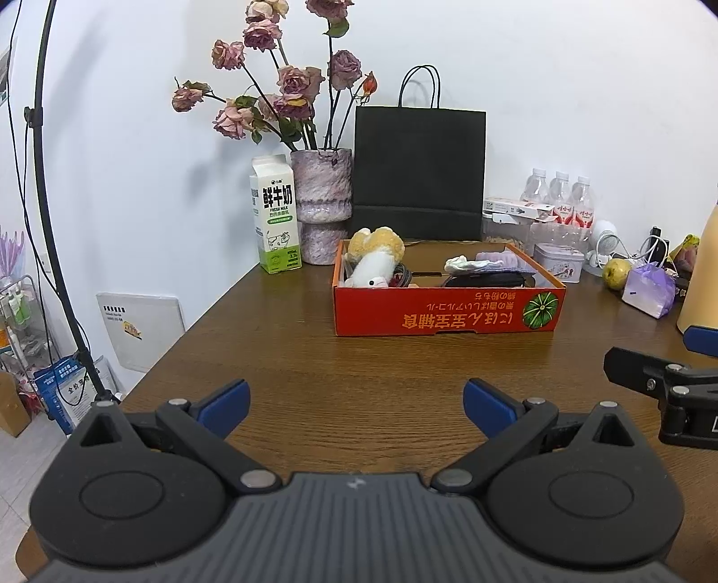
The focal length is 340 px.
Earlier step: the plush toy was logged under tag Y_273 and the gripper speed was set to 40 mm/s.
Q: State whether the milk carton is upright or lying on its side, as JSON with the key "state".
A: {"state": "upright"}
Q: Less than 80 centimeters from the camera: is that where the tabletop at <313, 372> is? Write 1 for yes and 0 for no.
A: 1
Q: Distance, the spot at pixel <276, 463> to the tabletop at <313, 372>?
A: That's roughly 13.3 centimeters.
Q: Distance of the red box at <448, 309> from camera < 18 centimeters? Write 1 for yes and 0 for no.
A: 0
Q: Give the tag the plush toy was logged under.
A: Y_273
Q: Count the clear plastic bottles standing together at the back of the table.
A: There are three clear plastic bottles.
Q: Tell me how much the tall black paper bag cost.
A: Can't tell from the photo.
